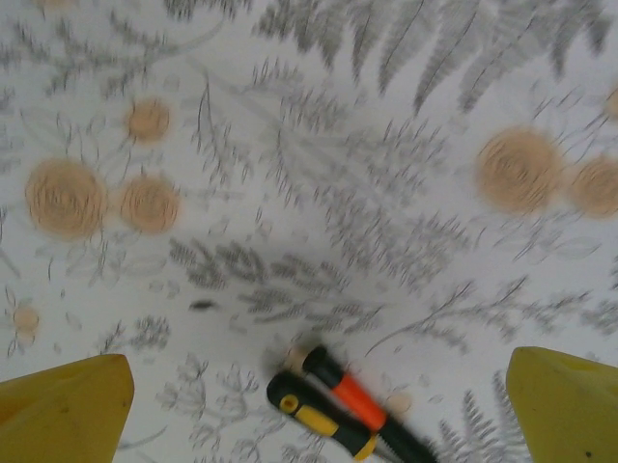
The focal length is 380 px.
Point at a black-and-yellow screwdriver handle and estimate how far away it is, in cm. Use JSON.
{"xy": [291, 393], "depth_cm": 17.7}
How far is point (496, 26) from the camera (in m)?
0.167
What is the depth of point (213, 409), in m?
0.195
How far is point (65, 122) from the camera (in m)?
0.175
